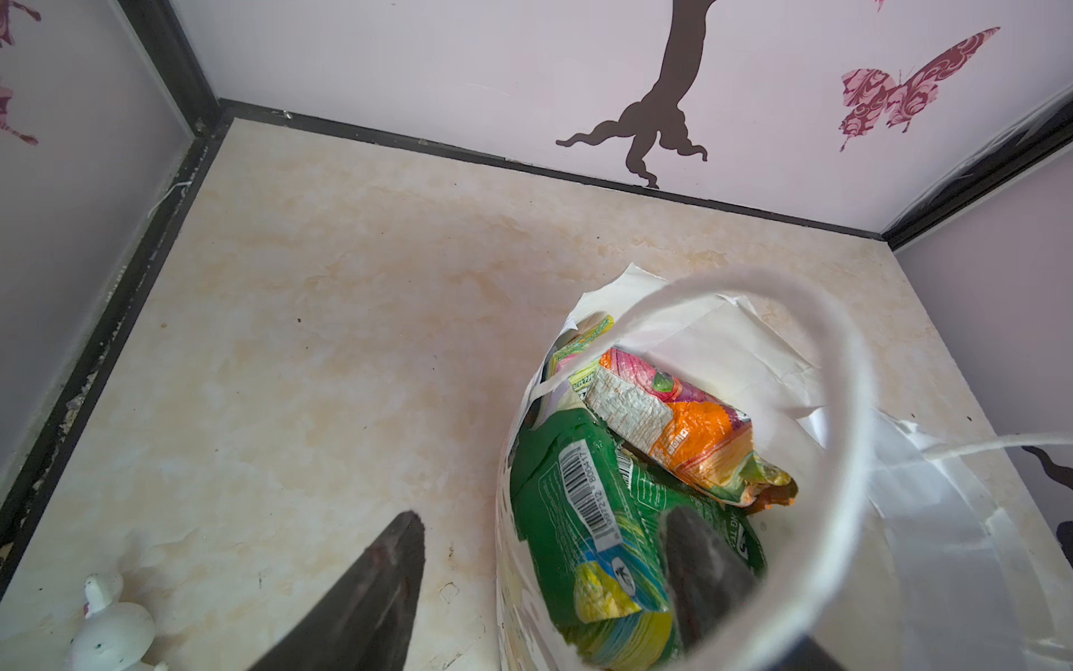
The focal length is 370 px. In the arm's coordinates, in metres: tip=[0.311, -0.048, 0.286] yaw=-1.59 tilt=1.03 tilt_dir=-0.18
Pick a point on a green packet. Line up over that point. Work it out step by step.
Green packet: pixel (594, 551)
Where the gripper would land: (461, 555)
Offset right in the image ≈ 0.033 m
Offset up in the image ≈ -0.002 m
Image right, in the arm's axes = (cos(yaw), sin(yaw)) = (cos(-1.59), sin(-1.59)) = (-0.019, -1.000)
Image up, in the arm's axes = (-sin(yaw), cos(yaw)) = (1.000, -0.019)
Move = offset right · image right + offset up · image up = 0.033 · (-0.019, -1.000) + (-0.002) · (1.000, -0.019) = (-0.003, -0.033) m
New position = tip + move = (0.311, -0.048) + (-0.003, -0.033) = (0.308, -0.081) m
Length of the move = √((-0.003)² + (-0.033)²) = 0.033 m
Lined up already (within 0.02 m)? 0.033 ≥ 0.02, so no
